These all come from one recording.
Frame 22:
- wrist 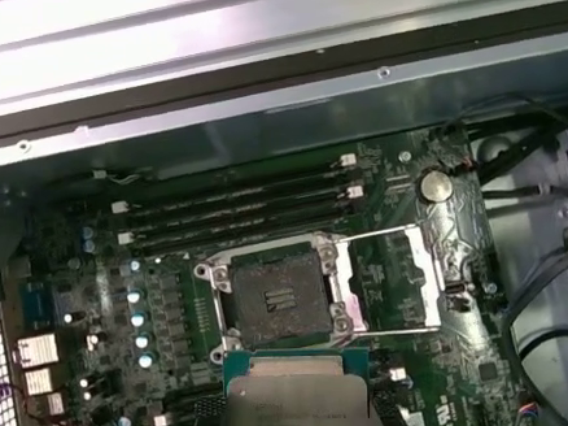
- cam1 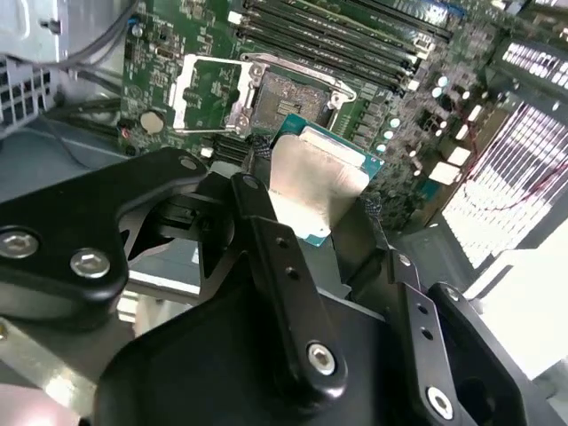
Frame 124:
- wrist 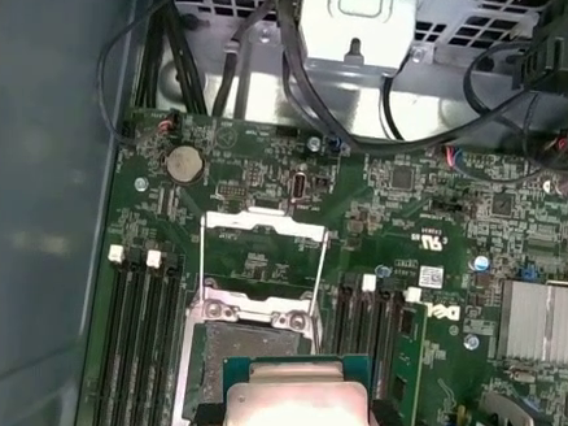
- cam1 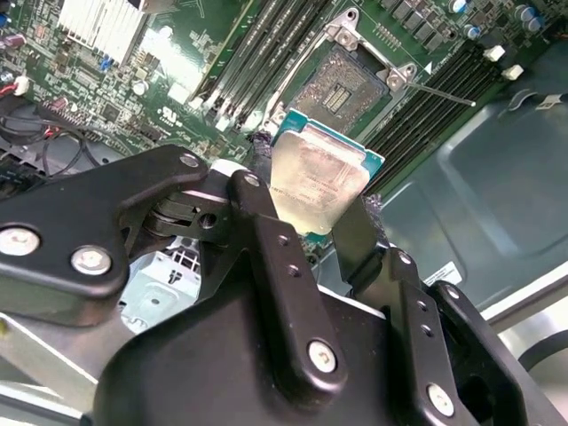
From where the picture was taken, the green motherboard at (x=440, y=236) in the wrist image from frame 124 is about 292 mm away.
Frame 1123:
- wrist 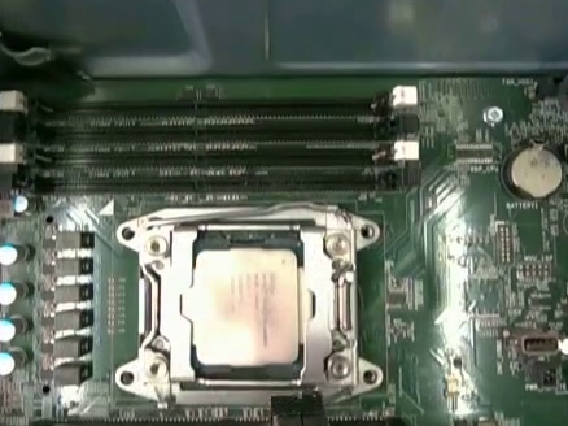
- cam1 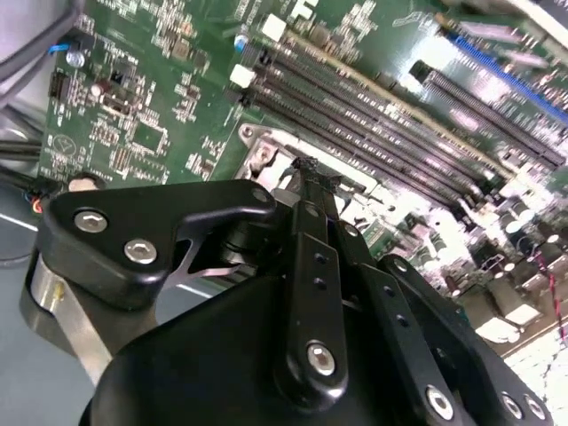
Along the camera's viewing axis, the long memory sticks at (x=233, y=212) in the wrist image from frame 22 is 336 mm out.
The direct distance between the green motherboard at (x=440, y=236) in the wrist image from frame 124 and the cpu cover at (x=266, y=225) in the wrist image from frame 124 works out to 98 mm.
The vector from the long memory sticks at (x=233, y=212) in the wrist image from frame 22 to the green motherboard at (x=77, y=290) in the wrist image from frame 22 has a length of 114 mm.
